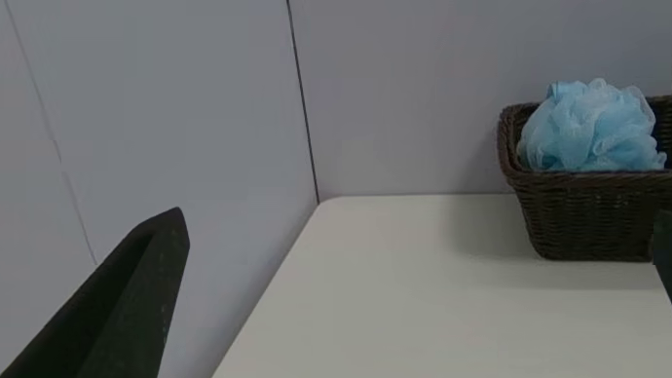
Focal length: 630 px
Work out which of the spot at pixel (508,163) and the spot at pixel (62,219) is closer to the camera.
spot at pixel (62,219)
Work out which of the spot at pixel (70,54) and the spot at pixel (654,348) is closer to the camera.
spot at pixel (70,54)
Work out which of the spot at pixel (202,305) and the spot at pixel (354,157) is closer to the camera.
spot at pixel (202,305)
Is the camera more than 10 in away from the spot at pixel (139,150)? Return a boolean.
true
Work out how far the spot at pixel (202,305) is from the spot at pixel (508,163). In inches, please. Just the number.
10.9
